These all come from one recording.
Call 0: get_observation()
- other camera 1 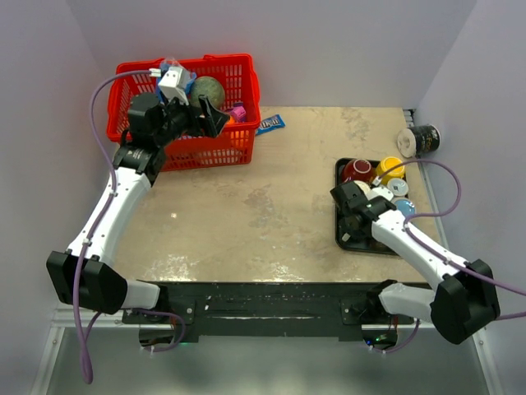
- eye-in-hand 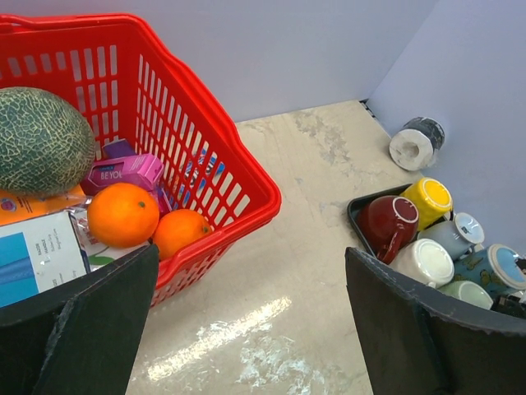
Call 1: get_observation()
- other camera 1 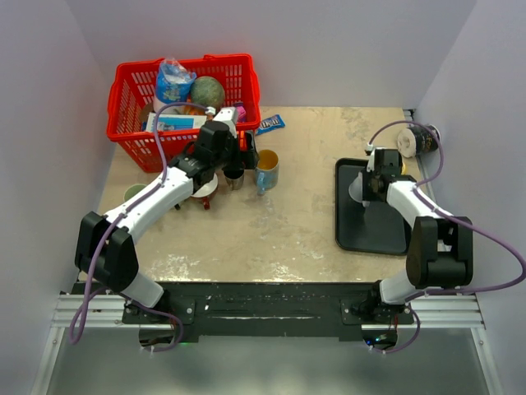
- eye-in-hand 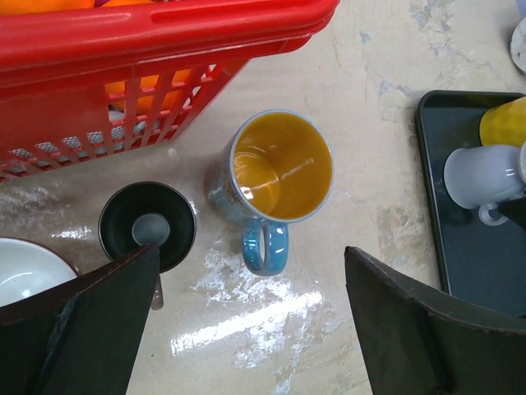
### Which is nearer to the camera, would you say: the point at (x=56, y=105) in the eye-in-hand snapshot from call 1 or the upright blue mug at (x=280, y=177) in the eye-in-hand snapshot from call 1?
The point at (x=56, y=105) in the eye-in-hand snapshot from call 1, by the look of it.

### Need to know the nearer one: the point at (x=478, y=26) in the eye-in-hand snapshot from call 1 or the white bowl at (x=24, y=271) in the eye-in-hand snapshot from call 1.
The nearer one is the white bowl at (x=24, y=271) in the eye-in-hand snapshot from call 1.

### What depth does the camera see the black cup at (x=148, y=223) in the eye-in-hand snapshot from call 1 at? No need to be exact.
30 cm, roughly.

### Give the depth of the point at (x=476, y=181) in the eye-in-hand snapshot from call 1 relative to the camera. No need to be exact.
The depth is 41 cm.

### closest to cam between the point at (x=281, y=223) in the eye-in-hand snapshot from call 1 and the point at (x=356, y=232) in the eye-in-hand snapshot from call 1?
the point at (x=281, y=223) in the eye-in-hand snapshot from call 1

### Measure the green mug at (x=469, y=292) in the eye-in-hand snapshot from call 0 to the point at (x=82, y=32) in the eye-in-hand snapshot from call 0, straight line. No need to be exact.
Roughly 66 cm.

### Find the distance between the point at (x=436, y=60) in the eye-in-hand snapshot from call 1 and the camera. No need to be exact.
Its depth is about 46 cm.

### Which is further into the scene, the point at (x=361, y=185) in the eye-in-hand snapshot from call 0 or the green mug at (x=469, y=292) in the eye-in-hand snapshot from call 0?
I think the point at (x=361, y=185) in the eye-in-hand snapshot from call 0.

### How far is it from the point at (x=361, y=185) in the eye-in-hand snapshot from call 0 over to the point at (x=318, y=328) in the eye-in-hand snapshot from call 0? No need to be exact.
Estimated: 34 cm.

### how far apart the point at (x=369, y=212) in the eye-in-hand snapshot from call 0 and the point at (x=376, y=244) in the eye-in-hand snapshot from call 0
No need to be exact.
Somewhere around 6 cm.

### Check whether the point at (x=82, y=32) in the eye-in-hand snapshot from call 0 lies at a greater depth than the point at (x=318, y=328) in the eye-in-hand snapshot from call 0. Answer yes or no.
no

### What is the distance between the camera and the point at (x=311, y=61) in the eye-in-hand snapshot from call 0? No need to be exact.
Depth: 67 cm.

